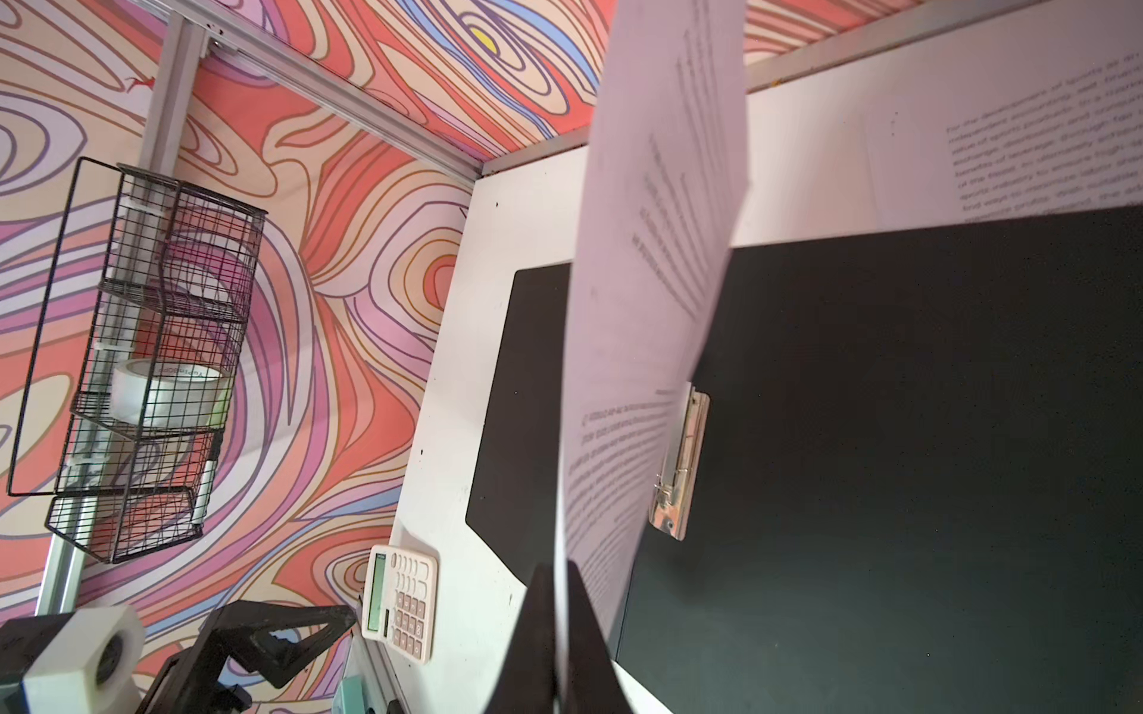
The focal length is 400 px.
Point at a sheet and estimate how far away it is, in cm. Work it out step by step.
Position in the image: (1014, 137)
Edge pixels: (1002, 44), (1020, 215)
Apparent size = √((1020 − 1002)² + (215 − 44)²) = 172 px
Physical size ≈ 8.9 cm
Depth = focal length × physical size ÷ apparent size = 400 × 8.9 ÷ 172 = 20.7 cm
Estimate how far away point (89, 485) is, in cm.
46.9
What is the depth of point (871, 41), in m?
0.261
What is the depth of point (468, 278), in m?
0.620
